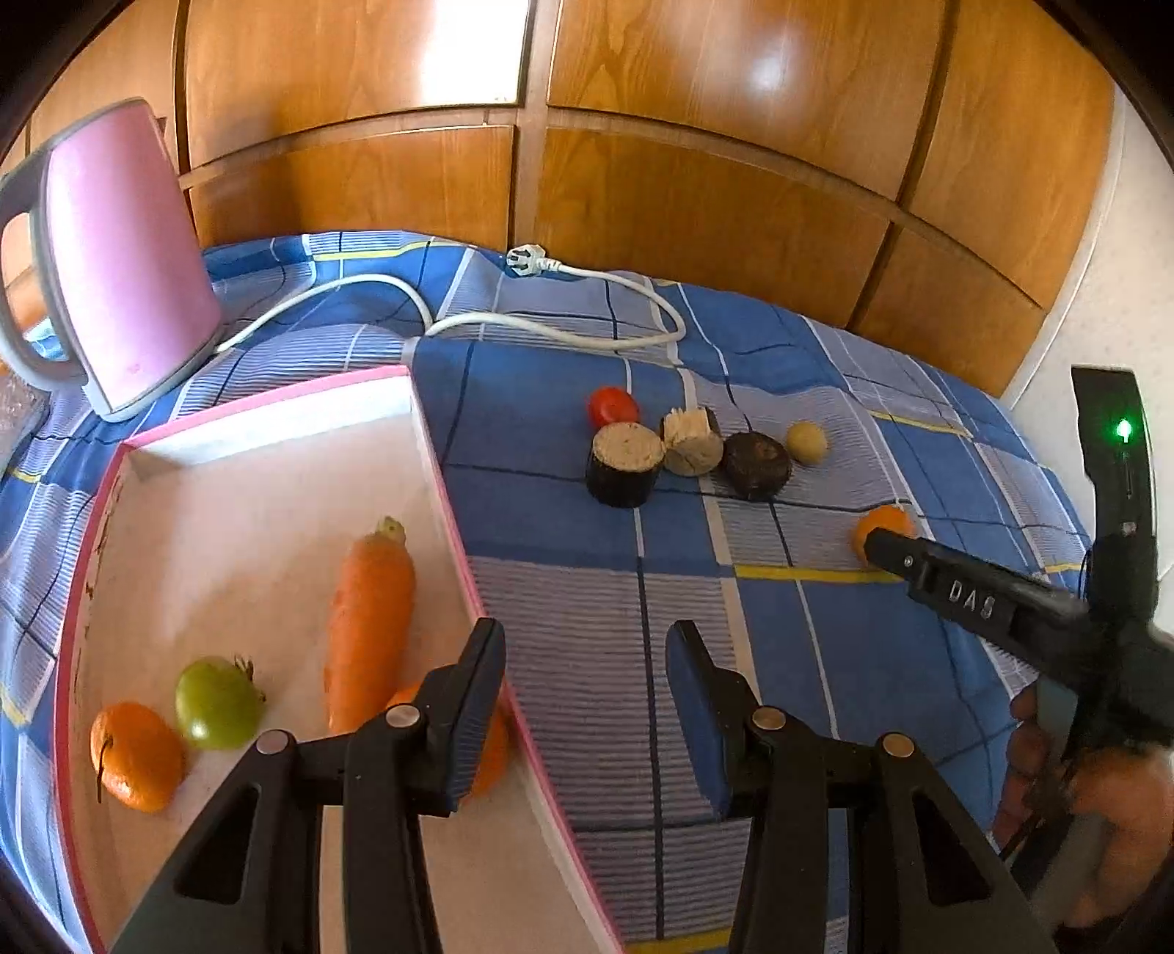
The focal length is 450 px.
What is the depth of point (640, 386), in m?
0.260
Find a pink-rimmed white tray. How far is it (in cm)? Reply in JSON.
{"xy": [226, 518], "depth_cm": 16.6}
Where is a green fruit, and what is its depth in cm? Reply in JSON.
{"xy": [218, 700], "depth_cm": 9.8}
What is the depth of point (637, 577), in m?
0.187
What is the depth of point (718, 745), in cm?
7.0
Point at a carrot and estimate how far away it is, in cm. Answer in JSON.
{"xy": [373, 604], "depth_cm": 13.0}
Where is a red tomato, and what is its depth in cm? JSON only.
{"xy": [609, 405], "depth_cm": 23.0}
